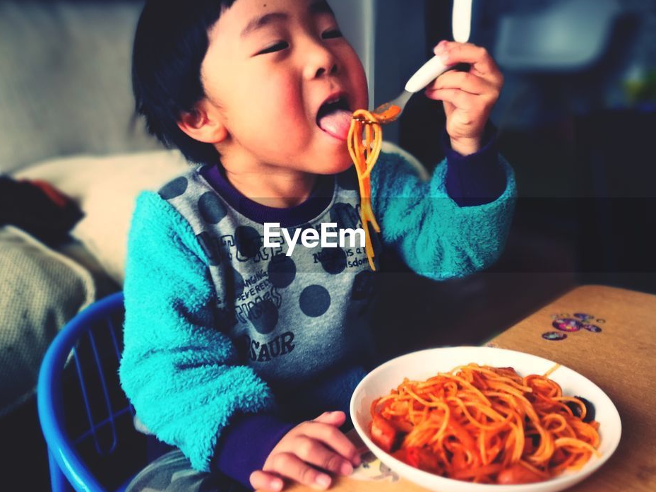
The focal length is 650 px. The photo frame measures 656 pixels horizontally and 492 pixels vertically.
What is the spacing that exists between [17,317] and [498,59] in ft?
16.6

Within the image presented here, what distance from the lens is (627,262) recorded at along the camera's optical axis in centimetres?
156

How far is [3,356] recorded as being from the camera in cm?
127

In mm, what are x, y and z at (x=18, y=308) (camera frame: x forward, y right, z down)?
(1318, -599, 121)

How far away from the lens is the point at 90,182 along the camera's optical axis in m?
1.73

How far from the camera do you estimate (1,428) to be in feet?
4.45

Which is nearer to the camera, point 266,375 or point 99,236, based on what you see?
point 266,375

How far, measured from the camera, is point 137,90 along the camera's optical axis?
0.92 metres

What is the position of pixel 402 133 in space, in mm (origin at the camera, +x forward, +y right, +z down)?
(1763, 202, -304)

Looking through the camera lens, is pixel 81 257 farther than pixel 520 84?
No

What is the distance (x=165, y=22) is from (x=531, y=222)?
3.07m

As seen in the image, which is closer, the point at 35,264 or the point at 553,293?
the point at 35,264

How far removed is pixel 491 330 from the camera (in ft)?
7.74

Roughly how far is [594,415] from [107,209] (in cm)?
128

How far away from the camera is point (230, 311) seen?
86 cm

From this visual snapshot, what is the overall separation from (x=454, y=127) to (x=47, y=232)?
45.6 inches

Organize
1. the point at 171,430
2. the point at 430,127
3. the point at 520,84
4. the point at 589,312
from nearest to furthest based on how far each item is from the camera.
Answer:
1. the point at 171,430
2. the point at 589,312
3. the point at 430,127
4. the point at 520,84

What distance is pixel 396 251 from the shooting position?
1.05 meters

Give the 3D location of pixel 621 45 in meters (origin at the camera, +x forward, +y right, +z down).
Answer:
(5.50, 2.55, -1.74)

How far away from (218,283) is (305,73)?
0.92 feet

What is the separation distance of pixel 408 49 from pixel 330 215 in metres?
1.85

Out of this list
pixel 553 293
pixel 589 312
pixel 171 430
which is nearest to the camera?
pixel 171 430

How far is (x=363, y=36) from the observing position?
2.29 meters
